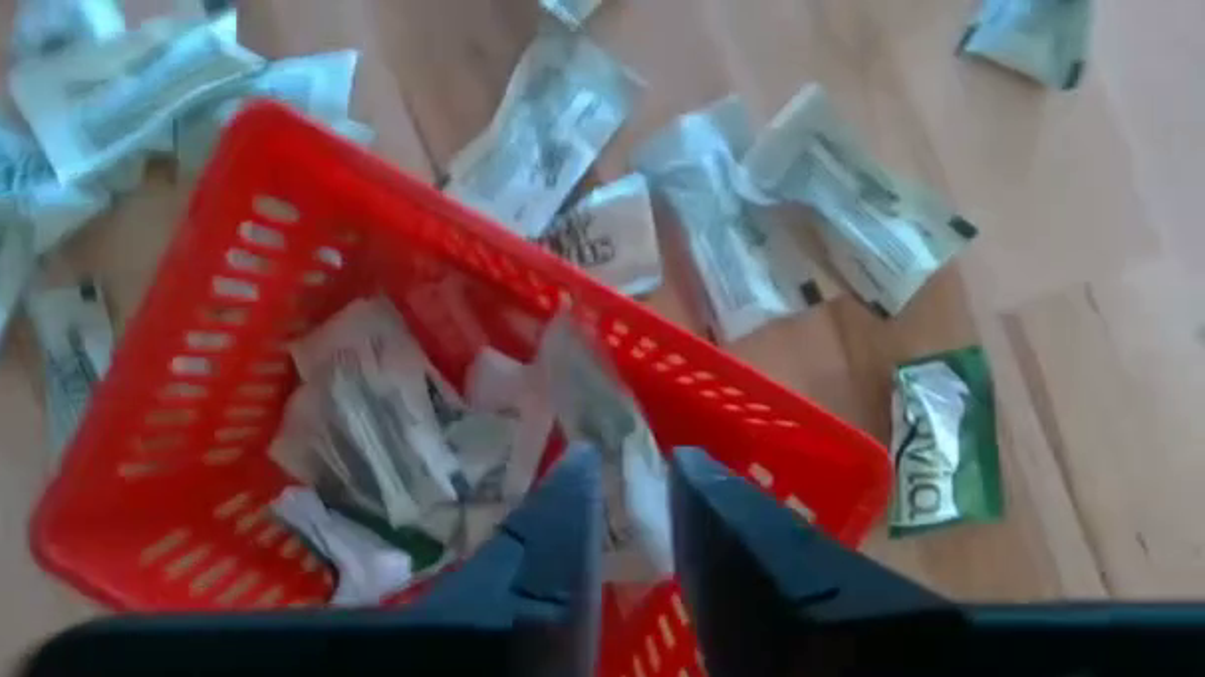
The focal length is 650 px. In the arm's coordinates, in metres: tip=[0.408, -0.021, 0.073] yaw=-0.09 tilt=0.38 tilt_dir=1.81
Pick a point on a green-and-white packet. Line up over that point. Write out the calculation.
Green-and-white packet: pixel (1027, 32)
Where the gripper would land: (651, 426)
Error right in the picture ≈ 0.099 m
Error up in the picture ≈ 0.106 m
Picture right, in the arm's axes = (cos(yaw), sin(yaw)) = (cos(-0.09), sin(-0.09)) = (0.996, -0.090)
Picture up, in the arm's axes = (-sin(yaw), cos(yaw)) = (0.090, 0.996)
Move = error right · picture right + error up · picture up = 0.099 · (0.996, -0.090) + 0.106 · (0.090, 0.996) = (0.108, 0.097) m
Goal = tip + move = (0.408, -0.021) + (0.108, 0.097) = (0.516, 0.076) m
Length of the move = √(0.108² + 0.097²) = 0.145 m
Lined up before the move (within 0.02 m)? 0.145 ≥ 0.02, so no
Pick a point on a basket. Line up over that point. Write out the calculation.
Basket: pixel (316, 229)
Where the gripper would land: (651, 426)
Error right in the picture ≈ -0.085 m
Error up in the picture ≈ 0.051 m
Picture right, in the arm's axes = (cos(yaw), sin(yaw)) = (cos(-0.09), sin(-0.09)) = (0.996, -0.090)
Picture up, in the arm's axes = (-sin(yaw), cos(yaw)) = (0.090, 0.996)
Move = error right · picture right + error up · picture up = -0.085 · (0.996, -0.090) + 0.051 · (0.090, 0.996) = (-0.080, 0.058) m
Goal = tip + move = (0.408, -0.021) + (-0.080, 0.058) = (0.328, 0.037) m
Length of the move = √((-0.080)² + 0.058²) = 0.099 m
Lined up before the move (within 0.02 m)? 0.099 ≥ 0.02, so no
